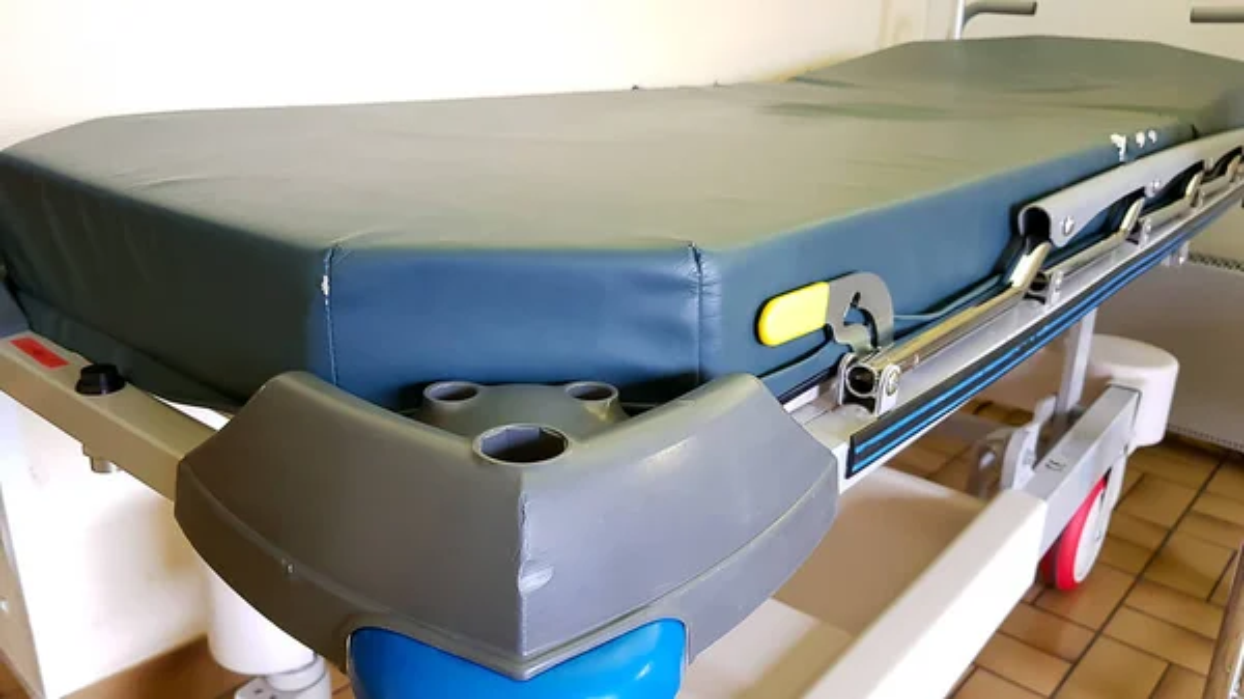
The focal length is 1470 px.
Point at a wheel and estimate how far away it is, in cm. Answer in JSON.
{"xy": [1079, 542], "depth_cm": 211.7}
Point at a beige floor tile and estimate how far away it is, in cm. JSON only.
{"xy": [1162, 639], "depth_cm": 208.2}
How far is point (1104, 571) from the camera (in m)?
2.270
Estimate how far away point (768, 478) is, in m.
1.109
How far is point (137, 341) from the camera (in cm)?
129.6
